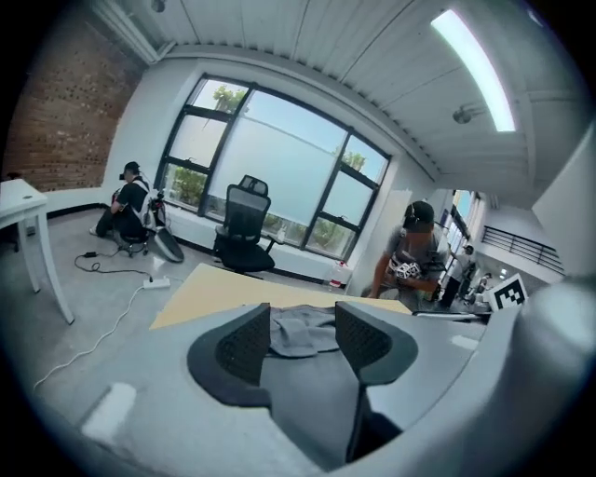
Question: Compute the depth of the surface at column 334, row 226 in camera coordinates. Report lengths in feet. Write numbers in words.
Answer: Eight feet.

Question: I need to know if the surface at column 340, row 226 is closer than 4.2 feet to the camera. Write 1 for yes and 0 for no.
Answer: 0

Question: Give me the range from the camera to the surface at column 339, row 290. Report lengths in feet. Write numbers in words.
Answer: Seven feet.

